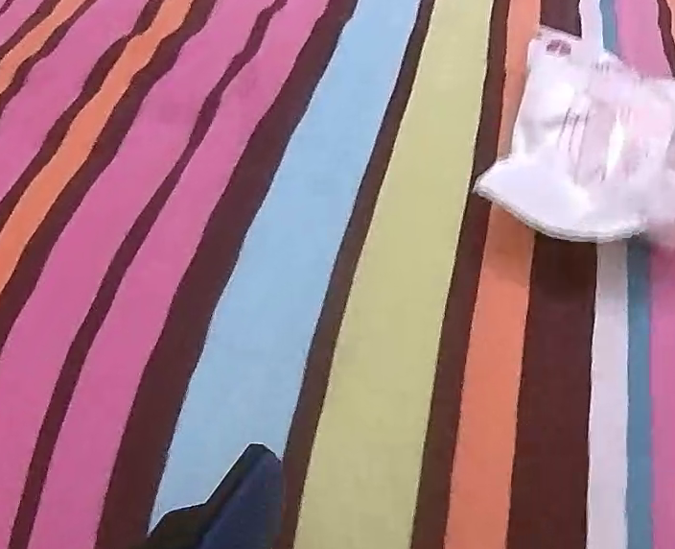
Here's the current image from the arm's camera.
Quick one: the surface at 358,434 or the surface at 244,49, which is farther out from the camera?
[a] the surface at 358,434 [b] the surface at 244,49
=> b
Could you work out the distance between the surface at 592,3 and the surface at 521,51?
[a] 16 cm [b] 8 cm
=> b
Depth estimate for the surface at 623,266, please.
[a] 40 cm [b] 19 cm
=> b
